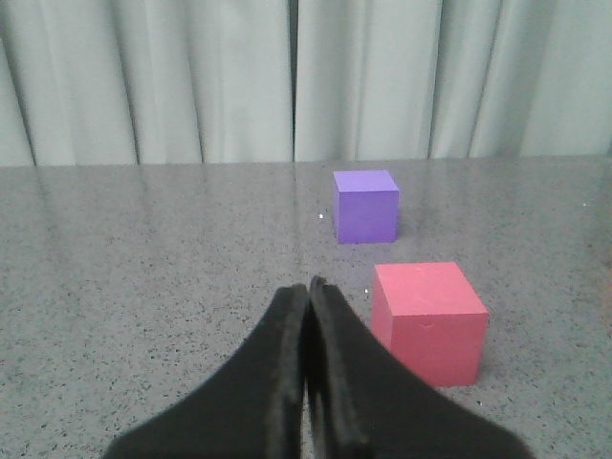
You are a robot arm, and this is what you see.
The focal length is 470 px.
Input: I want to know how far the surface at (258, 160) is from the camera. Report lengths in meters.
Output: I'd say 0.733 m.
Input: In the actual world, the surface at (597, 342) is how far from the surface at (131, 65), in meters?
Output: ~0.639 m
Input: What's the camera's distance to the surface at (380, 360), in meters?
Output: 0.081 m.
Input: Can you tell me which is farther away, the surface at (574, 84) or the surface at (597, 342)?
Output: That's the surface at (574, 84).
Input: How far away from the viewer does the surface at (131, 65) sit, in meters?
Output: Its depth is about 0.669 m.
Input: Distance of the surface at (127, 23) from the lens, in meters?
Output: 0.646 m or so.
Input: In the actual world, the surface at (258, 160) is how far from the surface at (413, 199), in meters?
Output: Straight line: 0.261 m.
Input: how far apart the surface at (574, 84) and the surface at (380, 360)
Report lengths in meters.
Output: roughly 0.774 m
